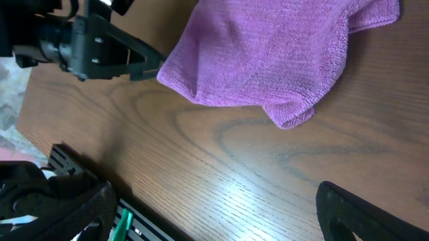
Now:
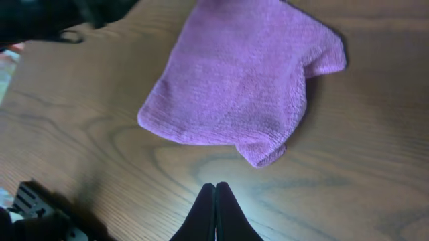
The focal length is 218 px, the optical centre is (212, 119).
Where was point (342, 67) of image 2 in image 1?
[394, 19]
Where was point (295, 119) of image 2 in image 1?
[332, 77]
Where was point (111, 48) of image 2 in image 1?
[131, 10]
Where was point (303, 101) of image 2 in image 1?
[343, 57]
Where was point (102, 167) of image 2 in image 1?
[125, 132]
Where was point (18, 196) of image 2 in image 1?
[51, 156]
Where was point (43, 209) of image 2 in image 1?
[73, 169]
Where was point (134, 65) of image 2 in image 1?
[154, 27]
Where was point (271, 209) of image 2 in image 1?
[297, 176]
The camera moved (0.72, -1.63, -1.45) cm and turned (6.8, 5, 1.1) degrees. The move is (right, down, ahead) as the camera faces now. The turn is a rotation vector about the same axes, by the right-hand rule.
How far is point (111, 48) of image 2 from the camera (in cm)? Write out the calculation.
Match in image 1: (131, 10)
Lens distortion: small
With the camera's turn undone = (131, 10) rotated by (-6.8, -5, -1.1) degrees = (111, 39)
Parallax in y = 39 - 48 = -9 px, too small to triangulate
Estimated depth ≈ 49.5 cm
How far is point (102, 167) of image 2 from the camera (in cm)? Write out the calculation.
Match in image 1: (125, 132)
Lens distortion: small
With the camera's turn undone = (125, 132) rotated by (-6.8, -5, -1.1) degrees = (101, 161)
Parallax in y = 161 - 167 = -6 px, too small to triangulate
Estimated depth ≈ 42.4 cm
